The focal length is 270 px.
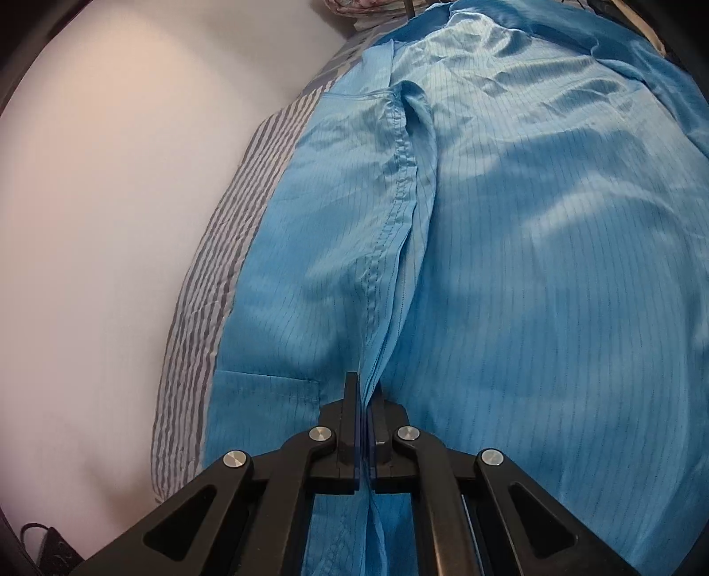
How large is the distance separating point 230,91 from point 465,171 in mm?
542

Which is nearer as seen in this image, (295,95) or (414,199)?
(414,199)

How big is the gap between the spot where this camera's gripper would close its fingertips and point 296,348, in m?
0.041

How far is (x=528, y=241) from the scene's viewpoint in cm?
10.0

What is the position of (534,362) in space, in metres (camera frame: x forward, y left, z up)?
(0.085, -0.068, -0.022)

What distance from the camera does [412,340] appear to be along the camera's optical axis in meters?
0.121

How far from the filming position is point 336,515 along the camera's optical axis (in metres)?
0.101

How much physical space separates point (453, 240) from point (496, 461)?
0.098 m

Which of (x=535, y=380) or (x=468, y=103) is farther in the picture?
(x=468, y=103)

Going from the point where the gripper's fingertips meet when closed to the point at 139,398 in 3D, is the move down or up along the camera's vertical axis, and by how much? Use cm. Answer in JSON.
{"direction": "down", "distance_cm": 11.3}

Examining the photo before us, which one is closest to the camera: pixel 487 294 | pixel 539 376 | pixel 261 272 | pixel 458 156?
pixel 539 376

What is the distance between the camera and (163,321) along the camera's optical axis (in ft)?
1.160

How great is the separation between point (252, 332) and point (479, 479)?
6.12 inches

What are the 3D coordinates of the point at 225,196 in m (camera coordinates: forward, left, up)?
(0.357, 0.198, 0.166)

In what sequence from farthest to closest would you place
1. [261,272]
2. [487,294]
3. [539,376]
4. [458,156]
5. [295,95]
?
1. [295,95]
2. [261,272]
3. [458,156]
4. [487,294]
5. [539,376]

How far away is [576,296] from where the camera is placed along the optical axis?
0.080 metres

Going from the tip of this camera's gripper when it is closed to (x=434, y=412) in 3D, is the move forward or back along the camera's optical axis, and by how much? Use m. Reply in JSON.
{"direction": "back", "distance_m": 0.026}

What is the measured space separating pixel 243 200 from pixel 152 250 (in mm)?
189

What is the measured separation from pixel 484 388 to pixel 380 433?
4.6cm

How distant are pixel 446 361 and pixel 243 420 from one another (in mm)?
129

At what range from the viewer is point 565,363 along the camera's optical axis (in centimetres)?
7.7

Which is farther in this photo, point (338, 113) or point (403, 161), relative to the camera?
point (338, 113)

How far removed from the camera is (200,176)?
1.248 ft

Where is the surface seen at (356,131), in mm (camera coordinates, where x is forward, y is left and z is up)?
(201, -1, 150)

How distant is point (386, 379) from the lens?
12.2cm

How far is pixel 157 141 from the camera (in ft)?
0.988

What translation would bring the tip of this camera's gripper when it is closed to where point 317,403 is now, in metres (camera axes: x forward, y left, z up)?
(0.006, 0.021, -0.015)
